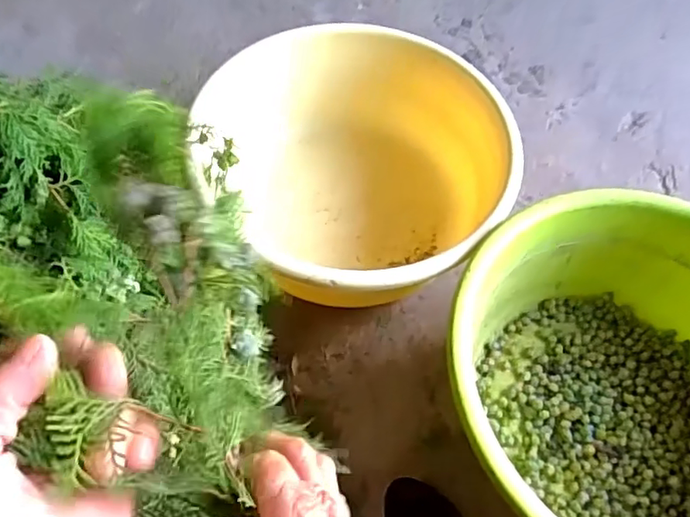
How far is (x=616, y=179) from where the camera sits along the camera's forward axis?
0.965 metres

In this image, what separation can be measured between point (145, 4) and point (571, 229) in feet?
2.952

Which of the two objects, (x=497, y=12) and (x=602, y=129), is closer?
(x=602, y=129)

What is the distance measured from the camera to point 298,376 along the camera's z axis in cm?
77.1

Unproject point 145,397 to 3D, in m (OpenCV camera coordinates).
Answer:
(-0.092, 0.064, 0.260)

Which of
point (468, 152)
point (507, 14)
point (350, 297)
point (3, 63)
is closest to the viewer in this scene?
point (350, 297)

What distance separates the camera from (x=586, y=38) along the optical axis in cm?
112.2

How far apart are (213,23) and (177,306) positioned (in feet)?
3.108

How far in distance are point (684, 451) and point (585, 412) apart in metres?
0.126

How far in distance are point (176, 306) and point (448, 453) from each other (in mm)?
538

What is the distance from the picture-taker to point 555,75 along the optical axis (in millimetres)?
1080

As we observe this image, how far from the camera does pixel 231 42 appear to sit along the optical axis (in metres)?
1.079

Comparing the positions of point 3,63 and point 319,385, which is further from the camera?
point 3,63

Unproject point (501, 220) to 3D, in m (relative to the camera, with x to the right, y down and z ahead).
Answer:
(0.197, -0.048, 0.707)

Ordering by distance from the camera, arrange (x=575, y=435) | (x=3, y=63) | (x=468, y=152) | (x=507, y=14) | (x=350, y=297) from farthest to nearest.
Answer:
(x=507, y=14), (x=3, y=63), (x=468, y=152), (x=575, y=435), (x=350, y=297)

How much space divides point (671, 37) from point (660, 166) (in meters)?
0.369

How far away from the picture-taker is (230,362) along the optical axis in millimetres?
316

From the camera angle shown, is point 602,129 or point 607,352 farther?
point 602,129

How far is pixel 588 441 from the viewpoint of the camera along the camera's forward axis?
72.0cm

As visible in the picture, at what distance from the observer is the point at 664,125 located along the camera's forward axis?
1.022 m

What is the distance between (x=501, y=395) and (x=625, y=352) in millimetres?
190

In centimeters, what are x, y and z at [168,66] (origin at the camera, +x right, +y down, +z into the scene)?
(-32.8, -35.8, 104.2)

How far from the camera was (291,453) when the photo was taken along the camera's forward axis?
0.297 m
